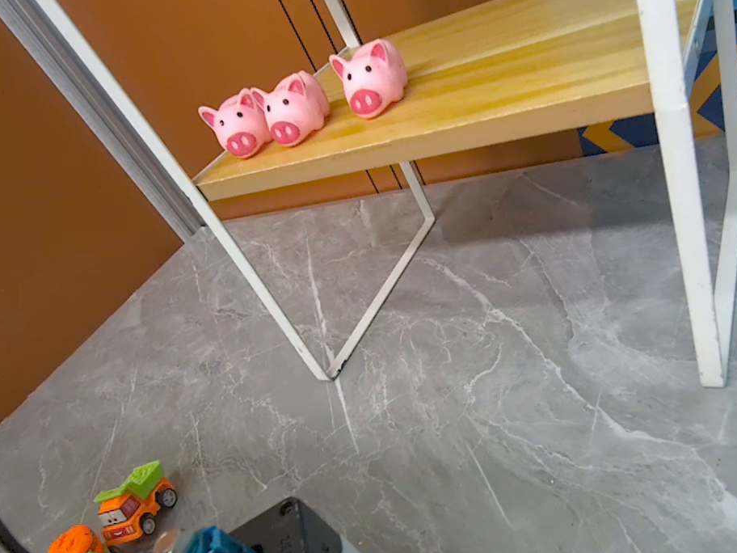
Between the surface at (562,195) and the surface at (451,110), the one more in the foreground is the surface at (451,110).
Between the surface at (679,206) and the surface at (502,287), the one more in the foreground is the surface at (679,206).
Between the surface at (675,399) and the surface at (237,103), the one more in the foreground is the surface at (675,399).
